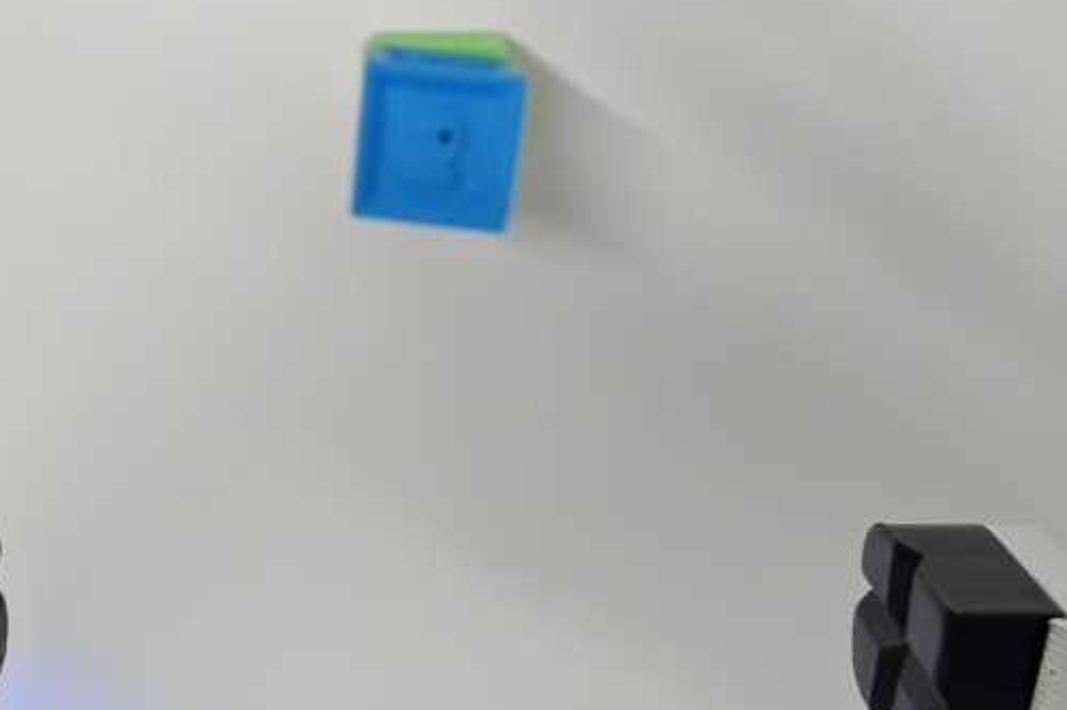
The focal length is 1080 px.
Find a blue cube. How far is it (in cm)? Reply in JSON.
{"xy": [439, 110], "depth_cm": 35.9}
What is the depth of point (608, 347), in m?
0.491
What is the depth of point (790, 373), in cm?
49.5
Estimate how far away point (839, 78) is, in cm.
45.9
